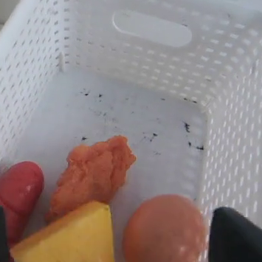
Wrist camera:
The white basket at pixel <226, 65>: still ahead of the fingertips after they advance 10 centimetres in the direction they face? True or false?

True

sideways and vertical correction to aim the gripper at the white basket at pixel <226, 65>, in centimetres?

Adjust 8.0 centimetres to the right and 3.0 centimetres up.

